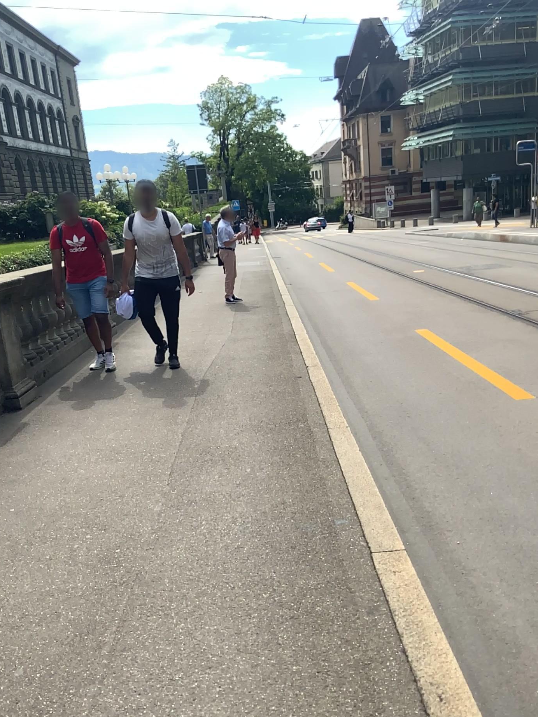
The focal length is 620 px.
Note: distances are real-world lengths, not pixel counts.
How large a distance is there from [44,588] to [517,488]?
8.31 ft

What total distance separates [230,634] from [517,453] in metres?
2.56

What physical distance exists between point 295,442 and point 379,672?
2.28 m

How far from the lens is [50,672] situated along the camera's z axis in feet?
6.92

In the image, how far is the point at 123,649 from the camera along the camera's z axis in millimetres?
2201

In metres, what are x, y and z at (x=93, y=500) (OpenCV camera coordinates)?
(-0.99, 0.81, 3.50)

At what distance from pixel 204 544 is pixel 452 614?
1150 mm

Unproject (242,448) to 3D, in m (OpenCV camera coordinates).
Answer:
(-0.18, 0.61, 4.20)

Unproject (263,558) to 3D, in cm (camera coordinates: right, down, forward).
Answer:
(-3, 90, 277)

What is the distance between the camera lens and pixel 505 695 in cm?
199

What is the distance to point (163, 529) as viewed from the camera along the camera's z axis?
122 inches

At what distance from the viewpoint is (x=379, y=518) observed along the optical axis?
307 centimetres

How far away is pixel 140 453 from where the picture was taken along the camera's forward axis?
4.21 meters

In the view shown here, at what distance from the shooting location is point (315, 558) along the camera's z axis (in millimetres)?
2738

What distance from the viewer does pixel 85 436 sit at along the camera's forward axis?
15.3ft

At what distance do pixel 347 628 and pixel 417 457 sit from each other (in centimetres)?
198

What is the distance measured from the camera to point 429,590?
8.45ft

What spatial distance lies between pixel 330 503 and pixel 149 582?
3.52 ft
